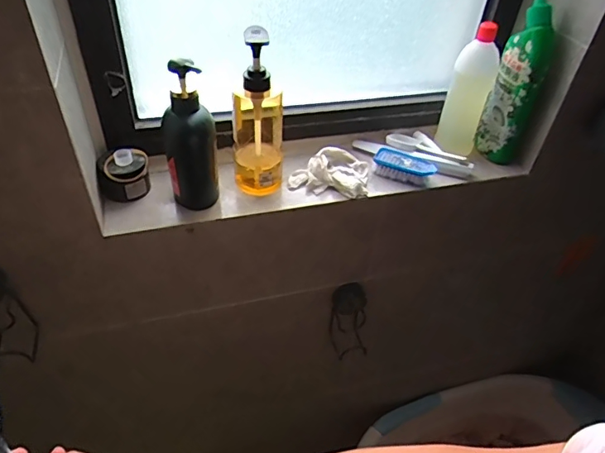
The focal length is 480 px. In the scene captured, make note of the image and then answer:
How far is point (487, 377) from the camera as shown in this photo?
1277mm

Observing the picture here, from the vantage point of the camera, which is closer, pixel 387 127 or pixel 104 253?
pixel 104 253

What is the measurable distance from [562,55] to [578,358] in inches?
38.52

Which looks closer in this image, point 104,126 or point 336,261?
point 104,126

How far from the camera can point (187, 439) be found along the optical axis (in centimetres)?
112.6

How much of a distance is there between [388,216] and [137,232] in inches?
14.81

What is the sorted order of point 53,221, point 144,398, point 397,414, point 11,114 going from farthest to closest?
point 397,414
point 144,398
point 53,221
point 11,114

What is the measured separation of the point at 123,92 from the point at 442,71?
506 millimetres

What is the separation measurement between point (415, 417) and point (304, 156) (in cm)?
86.3

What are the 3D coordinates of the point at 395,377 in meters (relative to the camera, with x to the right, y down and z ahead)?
(0.227, 0.369, 1.174)

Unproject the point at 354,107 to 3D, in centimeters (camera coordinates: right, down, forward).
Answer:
(8.4, -19.1, 77.3)

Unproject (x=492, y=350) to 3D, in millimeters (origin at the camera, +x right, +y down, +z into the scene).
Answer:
(483, 315, 1223)

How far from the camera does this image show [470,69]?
2.420 ft

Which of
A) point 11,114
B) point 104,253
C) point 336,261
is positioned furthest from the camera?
point 336,261

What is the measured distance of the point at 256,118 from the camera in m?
0.657

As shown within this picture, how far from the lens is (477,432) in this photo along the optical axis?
1.354 m

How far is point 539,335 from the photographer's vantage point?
1245 mm

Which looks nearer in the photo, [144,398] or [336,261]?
[336,261]

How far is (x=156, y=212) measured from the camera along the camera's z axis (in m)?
0.672

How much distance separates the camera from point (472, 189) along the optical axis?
0.778 meters

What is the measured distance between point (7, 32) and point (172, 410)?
0.846m

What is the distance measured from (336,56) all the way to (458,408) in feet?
3.376

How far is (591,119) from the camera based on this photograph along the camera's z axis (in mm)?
720
